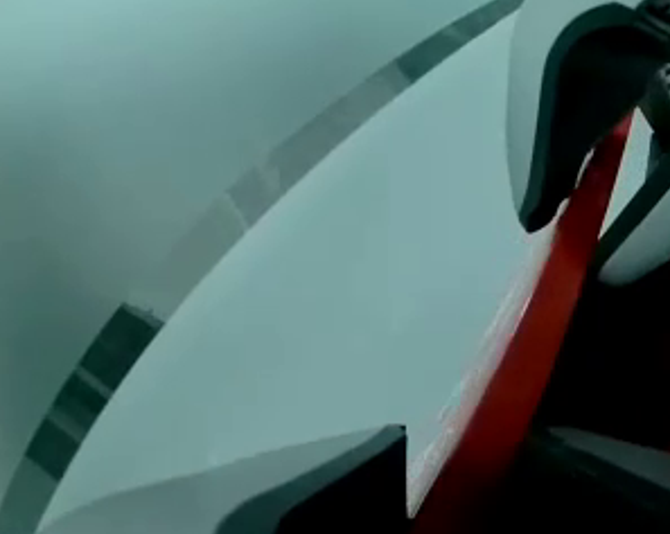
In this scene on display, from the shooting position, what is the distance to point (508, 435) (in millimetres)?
80

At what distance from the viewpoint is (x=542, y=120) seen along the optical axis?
96 millimetres

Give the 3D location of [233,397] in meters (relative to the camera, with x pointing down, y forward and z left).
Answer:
(0.133, 0.357, 0.109)

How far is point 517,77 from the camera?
97 mm

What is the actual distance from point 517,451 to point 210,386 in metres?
0.340

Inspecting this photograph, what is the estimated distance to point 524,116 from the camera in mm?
102

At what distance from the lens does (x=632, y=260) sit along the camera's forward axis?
80 mm

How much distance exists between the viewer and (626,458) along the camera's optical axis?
5.0 centimetres

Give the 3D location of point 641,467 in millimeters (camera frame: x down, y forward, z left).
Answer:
(43, 44, -58)

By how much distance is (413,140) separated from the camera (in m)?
0.471

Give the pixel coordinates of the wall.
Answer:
[12, 138]

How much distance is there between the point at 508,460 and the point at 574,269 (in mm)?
63

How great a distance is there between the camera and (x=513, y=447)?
0.078 m
